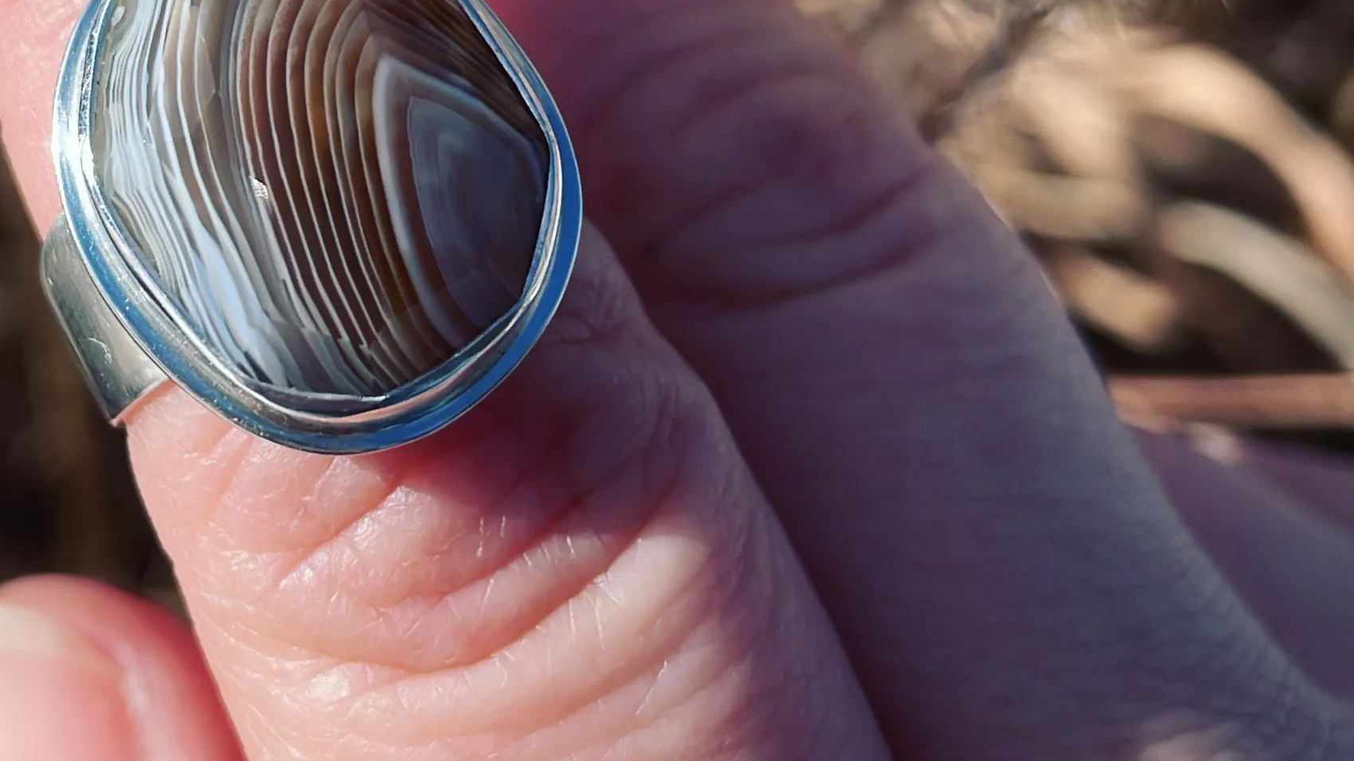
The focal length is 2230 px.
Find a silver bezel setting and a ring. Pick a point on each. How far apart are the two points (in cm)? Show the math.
Silver bezel setting: pixel (177, 336), depth: about 8.4 cm
Ring: pixel (302, 180), depth: about 8.3 cm
Gap in the image plane: about 0.8 cm
Depth gap = 8.4 - 8.3 = 0.1 cm
Distance = sqrt(gap in the image plane^2 + depth gap^2) = sqrt(0.8^2 + 0.1^2) = 0.8 cm
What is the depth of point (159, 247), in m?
0.084
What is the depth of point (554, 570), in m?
0.090
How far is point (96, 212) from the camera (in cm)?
8.5
